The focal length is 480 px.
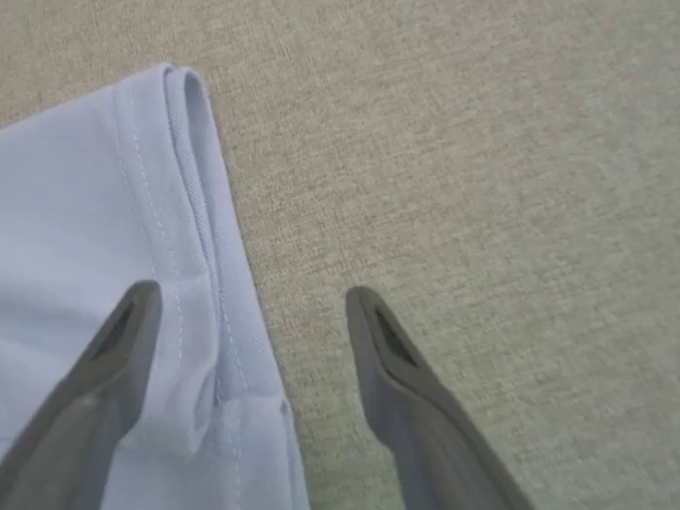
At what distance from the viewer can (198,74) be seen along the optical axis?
14.2 cm

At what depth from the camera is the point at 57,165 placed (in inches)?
5.25

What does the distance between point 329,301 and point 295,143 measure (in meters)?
0.05

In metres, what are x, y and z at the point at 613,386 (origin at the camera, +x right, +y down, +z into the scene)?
(0.060, 0.029, 0.121)

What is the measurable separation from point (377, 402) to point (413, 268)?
49 mm

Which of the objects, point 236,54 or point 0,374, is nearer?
point 0,374

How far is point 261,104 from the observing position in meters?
0.15

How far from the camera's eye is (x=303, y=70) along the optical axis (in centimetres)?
15.0

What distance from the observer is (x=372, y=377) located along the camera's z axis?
8.9cm

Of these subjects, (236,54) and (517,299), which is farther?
(236,54)

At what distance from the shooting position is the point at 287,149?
0.14m

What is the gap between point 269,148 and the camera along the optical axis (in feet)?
0.46

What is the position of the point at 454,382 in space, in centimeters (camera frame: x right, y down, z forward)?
(2.6, 3.0, 12.1)

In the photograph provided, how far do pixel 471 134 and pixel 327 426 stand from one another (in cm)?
8.7

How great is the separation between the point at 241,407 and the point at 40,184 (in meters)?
0.09

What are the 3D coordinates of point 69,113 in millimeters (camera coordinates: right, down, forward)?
(-82, -44, 134)

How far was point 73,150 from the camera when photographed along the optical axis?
133 mm

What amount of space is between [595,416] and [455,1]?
121 mm

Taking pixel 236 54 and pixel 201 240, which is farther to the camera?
pixel 236 54

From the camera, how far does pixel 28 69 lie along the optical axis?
0.16 meters

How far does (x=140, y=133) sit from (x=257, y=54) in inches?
1.90
